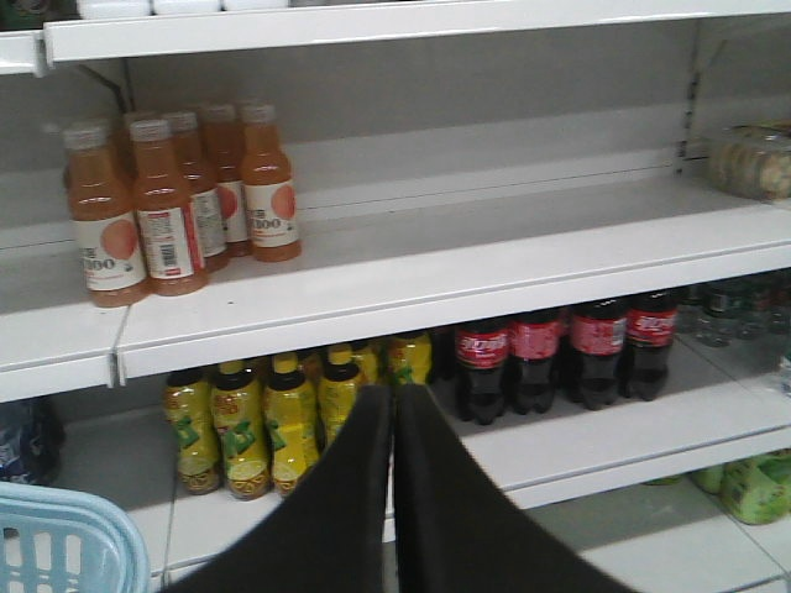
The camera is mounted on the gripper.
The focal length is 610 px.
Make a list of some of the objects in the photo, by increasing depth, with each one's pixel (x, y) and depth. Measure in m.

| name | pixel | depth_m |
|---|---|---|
| orange sauce bottle | [100, 203] | 0.659 |
| orange sauce bottle | [162, 197] | 0.678 |
| orange sauce bottle | [187, 142] | 0.719 |
| yellow bottle | [289, 410] | 0.761 |
| orange sauce bottle | [266, 172] | 0.764 |
| yellow bottle | [341, 381] | 0.767 |
| yellow bottle | [236, 413] | 0.769 |
| yellow bottle | [187, 393] | 0.774 |
| orange sauce bottle | [223, 135] | 0.776 |
| yellow bottle | [363, 355] | 0.810 |
| yellow bottle | [409, 353] | 0.859 |
| dark cola bottle | [481, 345] | 0.879 |
| dark cola bottle | [598, 328] | 0.902 |
| clear plastic container | [753, 162] | 0.902 |
| dark cola bottle | [651, 316] | 0.910 |
| dark cola bottle | [528, 377] | 0.923 |
| green package | [757, 489] | 1.019 |
| green package | [710, 479] | 1.100 |

